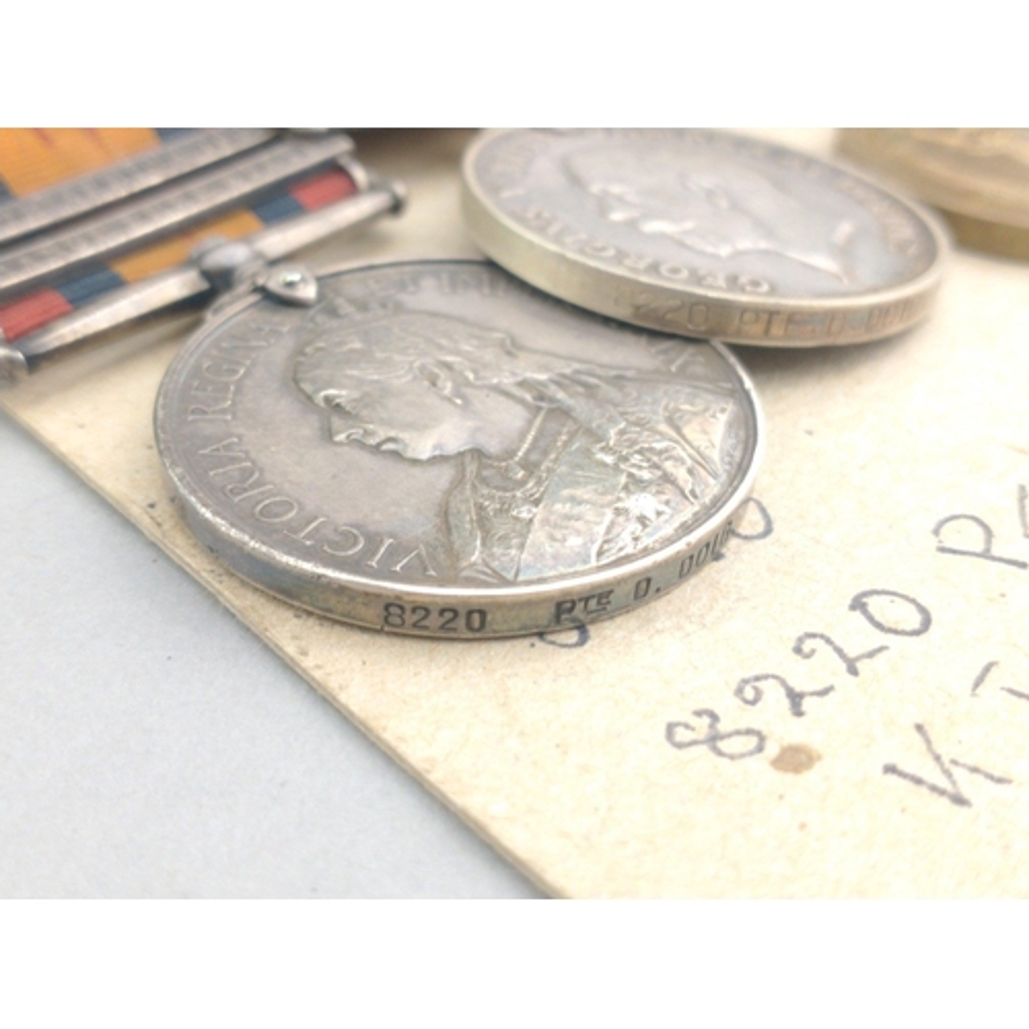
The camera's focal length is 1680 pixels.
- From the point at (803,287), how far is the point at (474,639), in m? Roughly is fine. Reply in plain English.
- Straight-line distance, the point at (803,287) to the point at (474,639): 0.04 m.
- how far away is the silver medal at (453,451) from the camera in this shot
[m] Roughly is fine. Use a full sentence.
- The picture puts the silver medal at (453,451) at a depth of 0.10 m.
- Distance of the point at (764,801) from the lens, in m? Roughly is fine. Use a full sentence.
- From the lens, the point at (764,801) is about 0.09 m away.
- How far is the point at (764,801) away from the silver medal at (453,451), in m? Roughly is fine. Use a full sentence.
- In the real scene, the point at (764,801) and the silver medal at (453,451) are separated by 0.03 m, point to point.
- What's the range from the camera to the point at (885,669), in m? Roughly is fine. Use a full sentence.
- From where the picture was taken, the point at (885,669) is about 0.10 m away.
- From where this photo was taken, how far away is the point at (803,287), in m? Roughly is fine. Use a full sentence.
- As far as I can tell, the point at (803,287) is 0.11 m from the camera.
